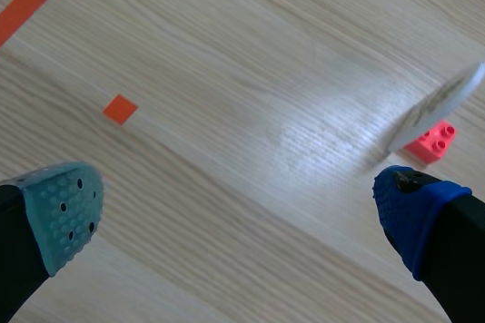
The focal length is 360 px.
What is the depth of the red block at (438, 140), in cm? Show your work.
Physical size: about 3.9 cm
Edge pixels: (416, 157), (455, 129)
Apparent size = sqrt((455 - 416)^2 + (157 - 129)^2) = 48 px
Depth = focal length * physical size / apparent size = 360 * 3.9 / 48 = 29.2 cm
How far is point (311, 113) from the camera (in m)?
0.30
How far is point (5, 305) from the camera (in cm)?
8.0
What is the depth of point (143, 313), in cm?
24.9
